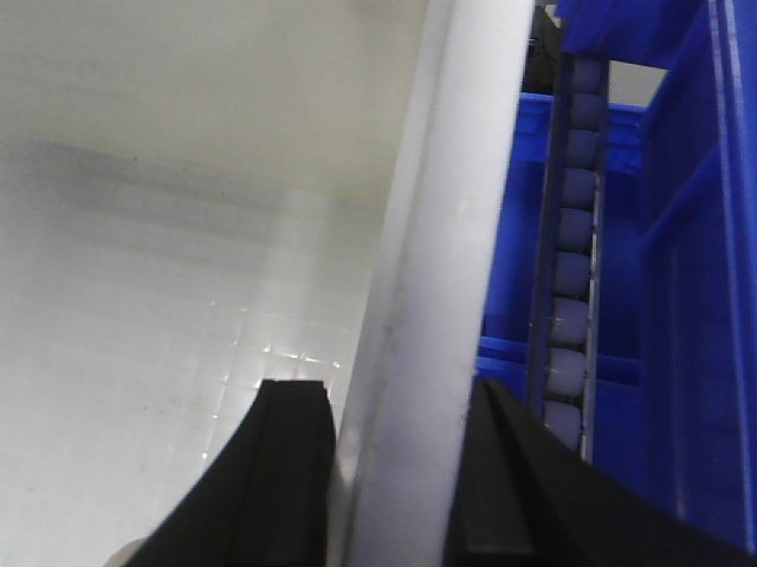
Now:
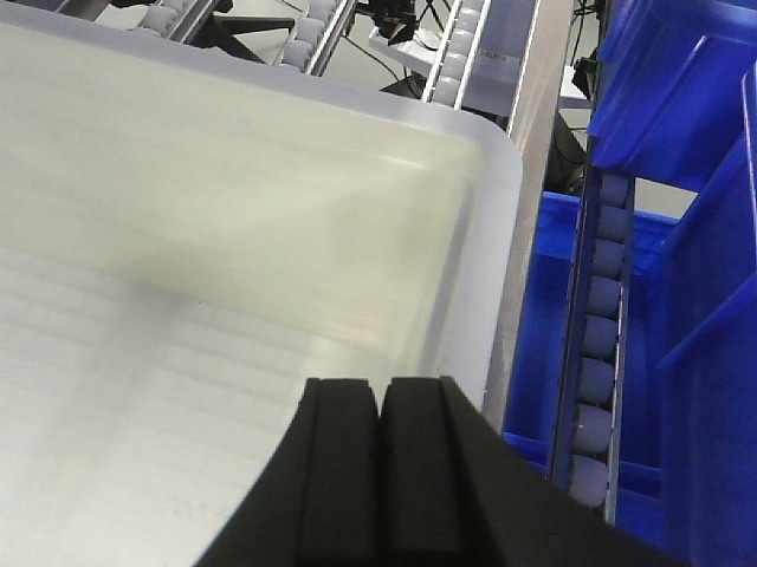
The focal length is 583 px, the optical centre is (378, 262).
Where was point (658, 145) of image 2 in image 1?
[629, 21]
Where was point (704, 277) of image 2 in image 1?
[677, 154]
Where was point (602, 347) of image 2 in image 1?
[578, 239]
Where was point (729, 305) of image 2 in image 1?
[697, 178]
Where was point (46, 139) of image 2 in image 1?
out of view
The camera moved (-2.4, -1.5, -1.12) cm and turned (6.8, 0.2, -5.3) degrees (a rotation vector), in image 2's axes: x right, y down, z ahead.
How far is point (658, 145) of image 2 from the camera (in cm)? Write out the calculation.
Match in image 1: (629, 21)
Lens distortion: small
Corrected for the turn = (629, 21) rotated by (-6.8, -0.2, 5.3) degrees = (634, 122)
Shift in x = 634 - 658 = -24 px
Pixels from centre = 634 - 378 = 256 px
Depth = (focal length · move right - pixels from centre · move ahead) / shift = (583 · (-2.4) - 256 · (-1.12)) / (-24) = (-1399.2 - (-286.72)) / (-24) = -1112.48 / (-24) = 46.4 cm
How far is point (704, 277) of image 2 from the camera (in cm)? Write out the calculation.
Match in image 1: (677, 154)
Lens distortion: small
Corrected for the turn = (677, 154) rotated by (-6.8, -0.2, 5.3) degrees = (676, 252)
Shift in x = 676 - 704 = -28 px
Pixels from centre = 676 - 378 = 298 px
Depth = (focal length · move right - pixels from centre · move ahead) / shift = (583 · (-2.4) - 298 · (-1.12)) / (-28) = (-1399.2 - (-333.76)) / (-28) = -1065.44 / (-28) = 38.1 cm
